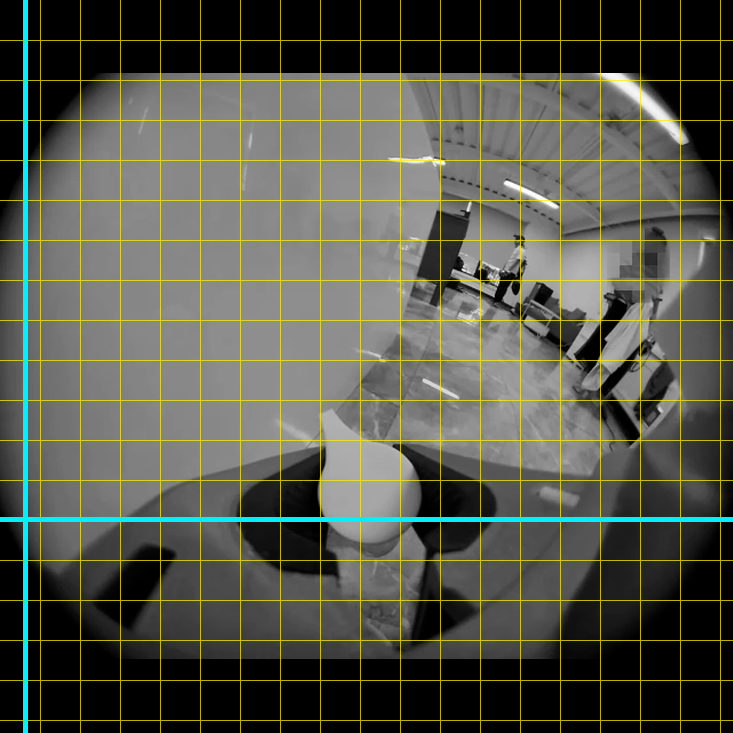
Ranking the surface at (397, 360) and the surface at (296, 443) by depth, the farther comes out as the surface at (397, 360).
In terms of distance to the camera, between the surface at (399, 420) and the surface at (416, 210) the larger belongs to the surface at (399, 420).
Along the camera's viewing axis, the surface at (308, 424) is 27.5 centimeters out.
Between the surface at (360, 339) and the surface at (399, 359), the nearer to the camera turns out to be the surface at (360, 339).
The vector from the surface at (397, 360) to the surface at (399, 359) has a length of 1.2 centimeters.
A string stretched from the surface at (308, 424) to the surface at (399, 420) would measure 22.5 centimeters.
